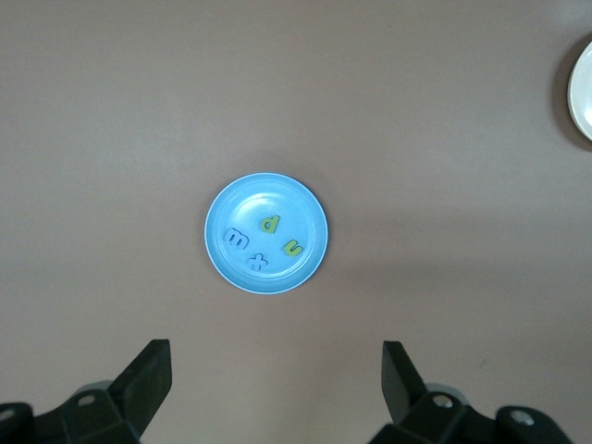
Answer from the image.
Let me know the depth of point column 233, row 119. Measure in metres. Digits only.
0.582
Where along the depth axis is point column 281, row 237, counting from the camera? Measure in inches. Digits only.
23.7
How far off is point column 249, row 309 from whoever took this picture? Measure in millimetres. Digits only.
623
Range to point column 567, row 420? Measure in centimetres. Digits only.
66.0
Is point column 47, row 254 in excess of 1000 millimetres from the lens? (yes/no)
No.
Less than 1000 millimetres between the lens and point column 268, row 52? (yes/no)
Yes.
